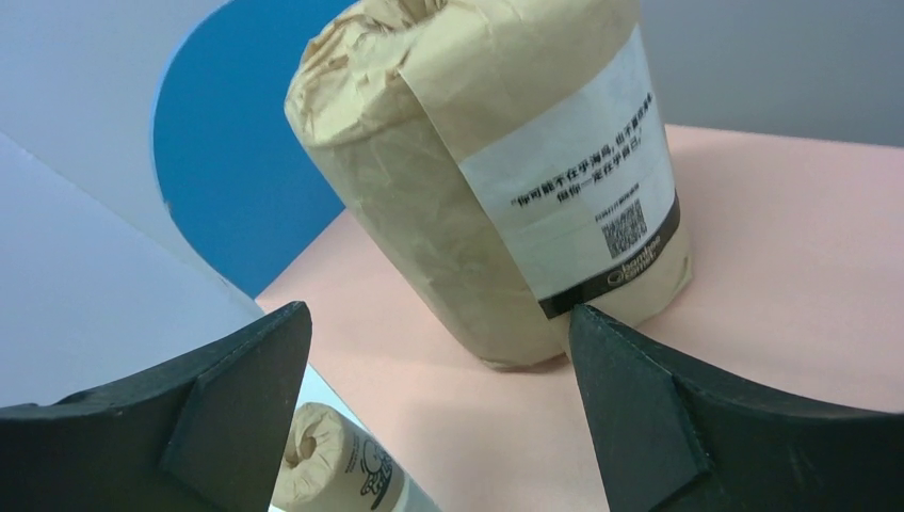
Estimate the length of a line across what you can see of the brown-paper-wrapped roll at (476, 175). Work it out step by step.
True size ~ 9.1 cm
Edges: (345, 203), (664, 136)
Apparent size = sqrt((664 - 345)**2 + (203 - 136)**2) = 326 px
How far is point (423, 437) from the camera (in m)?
0.176
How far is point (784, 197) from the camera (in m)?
0.172
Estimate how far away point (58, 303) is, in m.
0.651
